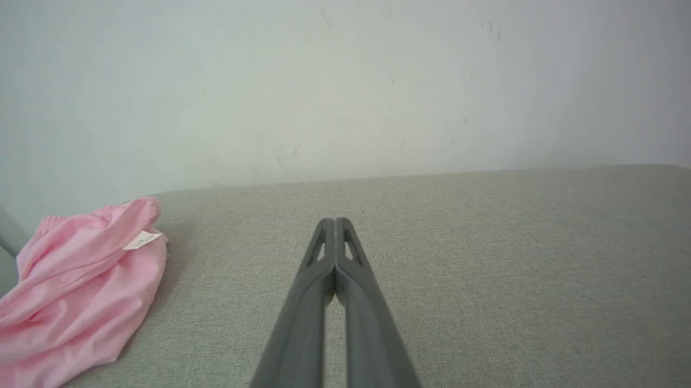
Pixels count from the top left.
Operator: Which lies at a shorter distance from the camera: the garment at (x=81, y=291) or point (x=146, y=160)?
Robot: The garment at (x=81, y=291)
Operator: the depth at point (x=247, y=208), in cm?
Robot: Approximately 38.3cm
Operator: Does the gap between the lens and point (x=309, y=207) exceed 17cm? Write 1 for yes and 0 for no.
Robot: 1
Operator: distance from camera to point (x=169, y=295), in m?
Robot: Approximately 0.262m
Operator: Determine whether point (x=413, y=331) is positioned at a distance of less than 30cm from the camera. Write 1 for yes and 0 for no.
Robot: 1
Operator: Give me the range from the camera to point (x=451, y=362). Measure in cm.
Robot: Approximately 20.0cm
